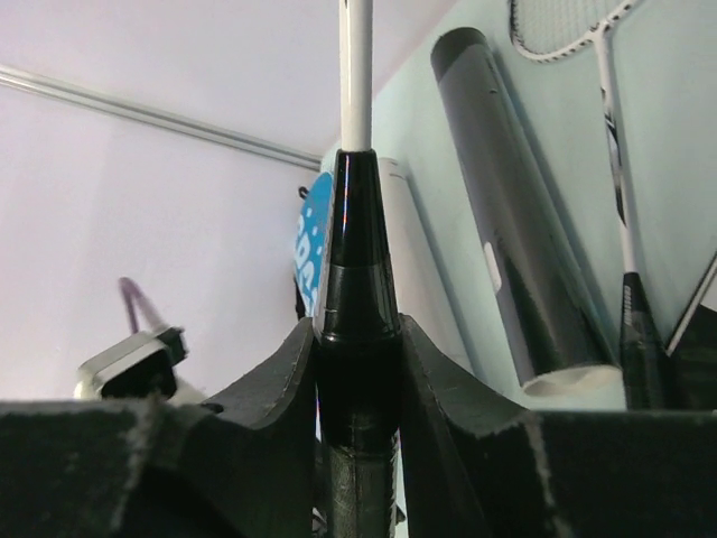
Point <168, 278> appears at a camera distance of 89.9 centimetres.
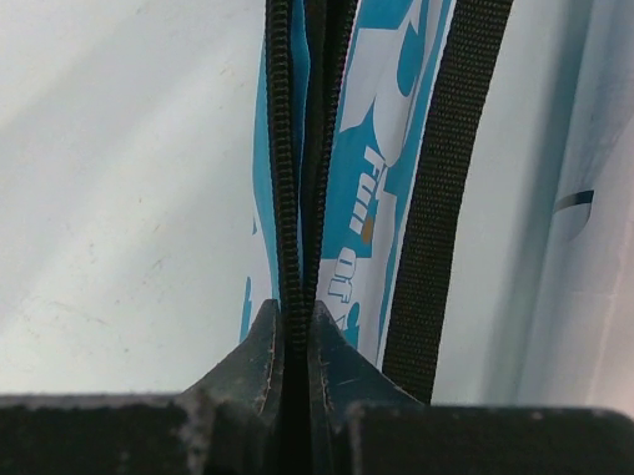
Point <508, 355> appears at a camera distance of 25.1 centimetres.
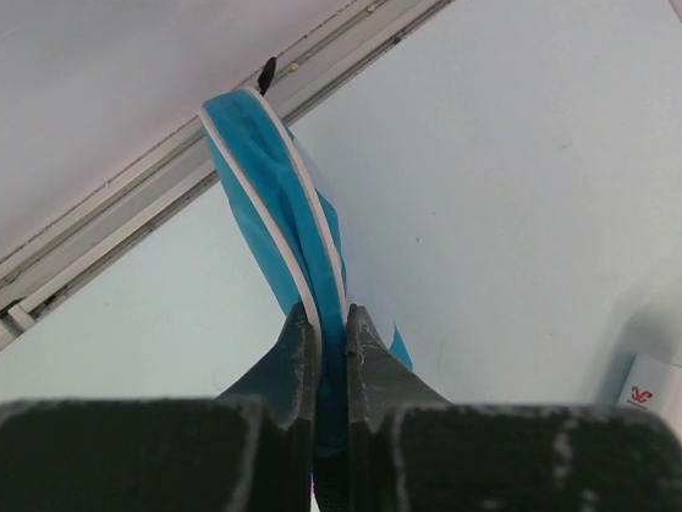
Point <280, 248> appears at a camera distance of 13.1 centimetres.
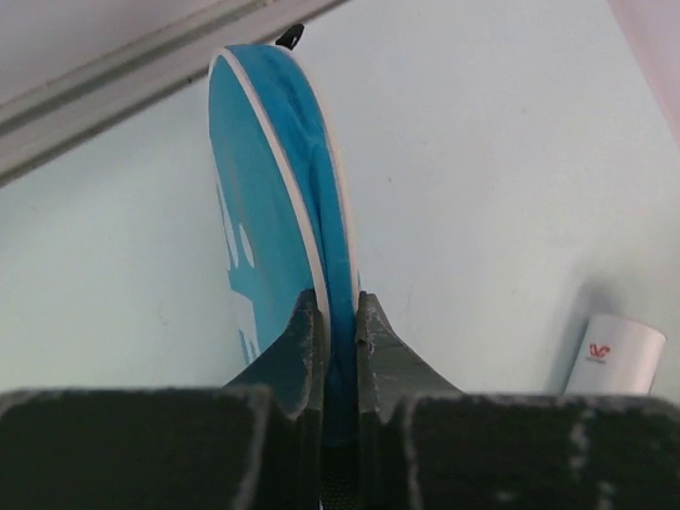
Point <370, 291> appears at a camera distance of 40.2 centimetres.
